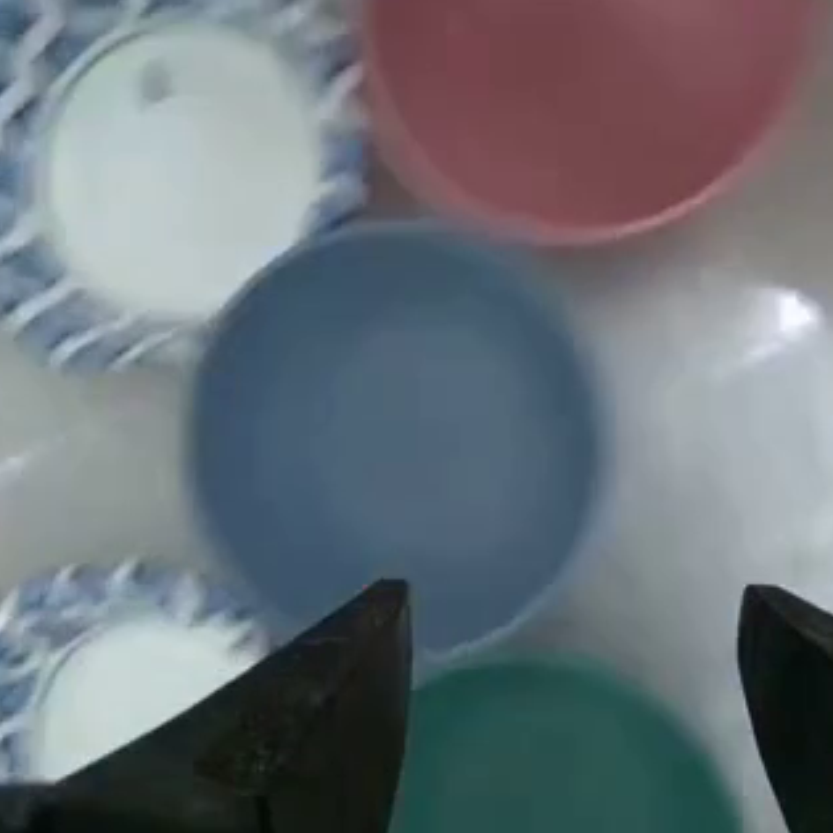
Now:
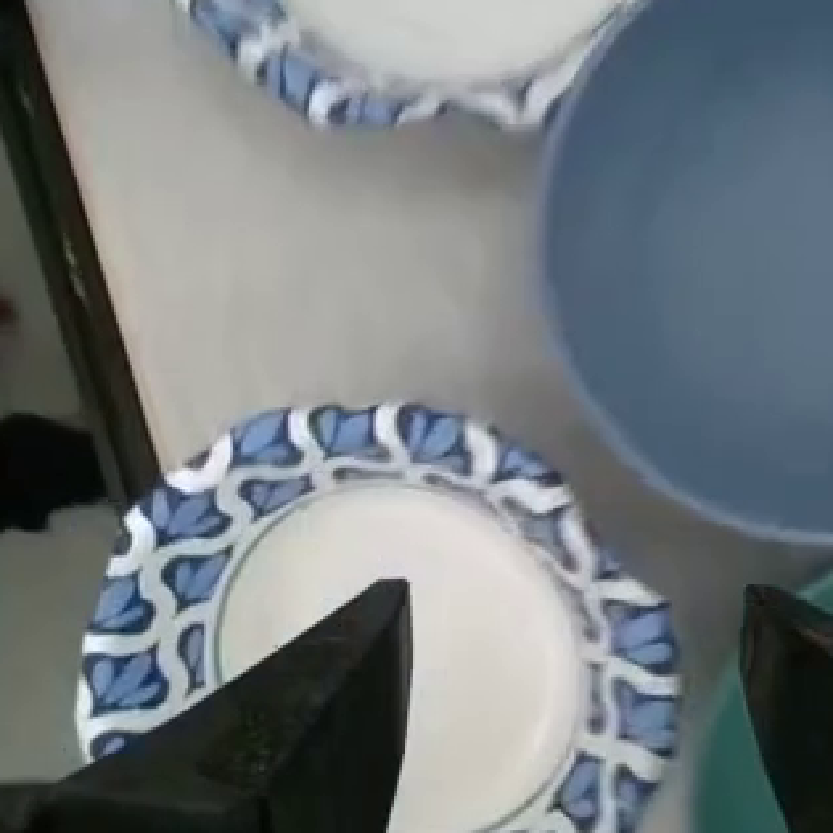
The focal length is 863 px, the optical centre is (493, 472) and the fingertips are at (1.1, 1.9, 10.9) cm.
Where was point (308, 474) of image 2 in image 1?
[79, 617]
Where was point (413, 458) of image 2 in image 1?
[144, 604]
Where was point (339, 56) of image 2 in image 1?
[99, 306]
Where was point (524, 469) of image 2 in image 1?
[223, 607]
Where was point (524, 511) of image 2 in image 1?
[224, 641]
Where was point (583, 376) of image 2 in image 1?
[220, 547]
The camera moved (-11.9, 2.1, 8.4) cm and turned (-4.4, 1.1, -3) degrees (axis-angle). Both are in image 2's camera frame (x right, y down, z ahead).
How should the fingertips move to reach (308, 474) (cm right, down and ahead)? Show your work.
Match in image 1: (79, 617)
Lens distortion: small
Without the rotation = (79, 617) rotated by (4.4, -1.1, 3) degrees = (57, 528)
Parallax in x = 57 − 308 = -251 px
Pixels from centre = 57 − 493 = -436 px
Depth = (focal length × move right − pixels from centre × move ahead) ÷ parallax = (863 × (-11.9) − (-436) × 8.4) ÷ (-251) = (-10269.7 − (-3662.4)) ÷ (-251) = -6607.3 ÷ (-251) = 26.3 cm
Right of the camera = (x − centre x) × depth ÷ focal length = (308 − 493) × 26.3 ÷ 863 = -5.6 cm
Down from the camera = (y − centre y) × depth ÷ focal length = (474 − 472) × 26.3 ÷ 863 = 0.1 cm
From the fingertips = (right, down, depth) − fingertips = (-5.6, 0.1, 26.3) − (1.1, 1.9, 10.9) = (-6.7, -1.8, 15.4) cm
If I closed now, would that point be between the fingertips? no
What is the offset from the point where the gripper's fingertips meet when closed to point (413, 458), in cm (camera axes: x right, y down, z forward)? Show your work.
Match in image 1: (144, 604)
Lens distortion: small
Without the rotation = (144, 604) rotated by (4.4, -1.1, 3) degrees = (123, 519)
Parallax in x = 123 − 413 = -290 px
Pixels from centre = 123 − 493 = -370 px
Depth = (focal length × move right − pixels from centre × move ahead) ÷ parallax = (863 × (-11.9) − (-370) × 8.4) ÷ (-290) = (-10269.7 − (-3108)) ÷ (-290) = -7161.7 ÷ (-290) = 24.7 cm
Right of the camera = (x − centre x) × depth ÷ focal length = (413 − 493) × 24.7 ÷ 863 = -2.3 cm
Down from the camera = (y − centre y) × depth ÷ focal length = (458 − 472) × 24.7 ÷ 863 = -0.4 cm
From the fingertips = (right, down, depth) − fingertips = (-2.3, -0.4, 24.7) − (1.1, 1.9, 10.9) = (-3.4, -2.3, 13.8) cm
If I closed now, would that point be between the fingertips? no
